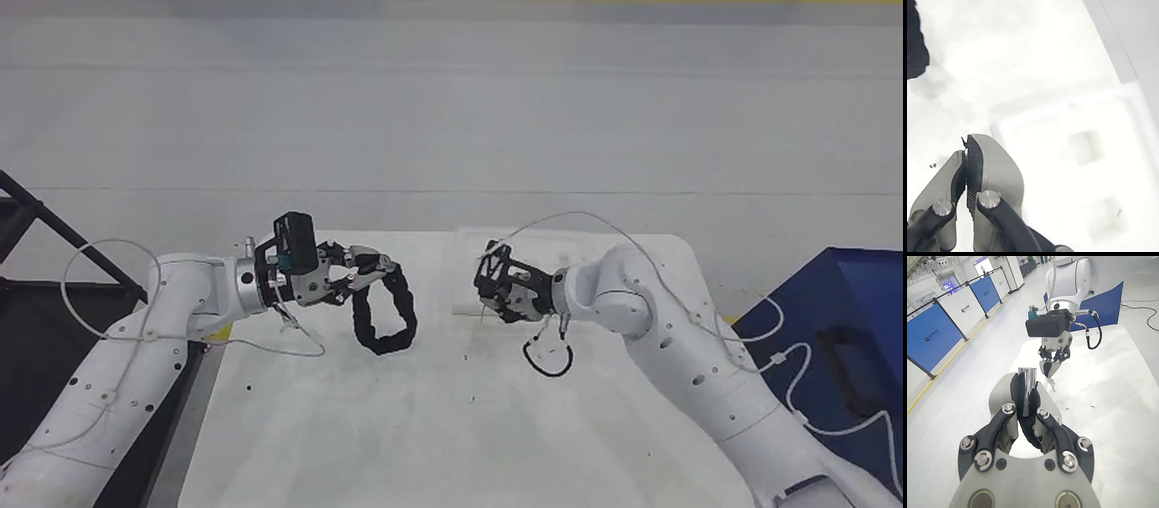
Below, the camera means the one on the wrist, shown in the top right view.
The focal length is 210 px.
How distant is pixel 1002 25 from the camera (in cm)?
32.8

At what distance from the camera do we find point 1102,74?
1.176 ft

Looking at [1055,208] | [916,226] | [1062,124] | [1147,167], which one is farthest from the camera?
[1147,167]

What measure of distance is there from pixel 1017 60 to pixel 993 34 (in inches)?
2.11

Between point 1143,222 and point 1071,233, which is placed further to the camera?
point 1143,222

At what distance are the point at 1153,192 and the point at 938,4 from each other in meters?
0.410

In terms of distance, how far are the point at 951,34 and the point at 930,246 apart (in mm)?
310

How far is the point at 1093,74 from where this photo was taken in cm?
35.5

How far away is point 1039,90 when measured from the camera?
326mm

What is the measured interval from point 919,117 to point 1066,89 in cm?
22.1

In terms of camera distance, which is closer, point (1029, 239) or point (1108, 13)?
point (1029, 239)

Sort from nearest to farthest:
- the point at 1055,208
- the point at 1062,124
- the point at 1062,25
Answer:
1. the point at 1055,208
2. the point at 1062,124
3. the point at 1062,25

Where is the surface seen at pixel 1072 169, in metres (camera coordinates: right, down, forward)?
(0.049, 0.057, 0.284)

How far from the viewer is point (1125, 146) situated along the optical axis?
0.314 meters

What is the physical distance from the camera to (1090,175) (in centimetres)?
29.1

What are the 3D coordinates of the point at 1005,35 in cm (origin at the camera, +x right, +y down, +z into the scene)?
(-4.3, -13.7, 32.6)

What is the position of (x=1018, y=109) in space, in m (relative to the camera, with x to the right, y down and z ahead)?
(-0.022, -0.024, 0.311)

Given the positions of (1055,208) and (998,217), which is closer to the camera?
(998,217)

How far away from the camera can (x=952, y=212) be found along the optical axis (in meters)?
0.075

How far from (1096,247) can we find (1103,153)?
0.123m

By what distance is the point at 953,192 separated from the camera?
0.295ft

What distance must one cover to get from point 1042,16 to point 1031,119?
0.181 m

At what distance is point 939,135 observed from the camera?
10.56 inches
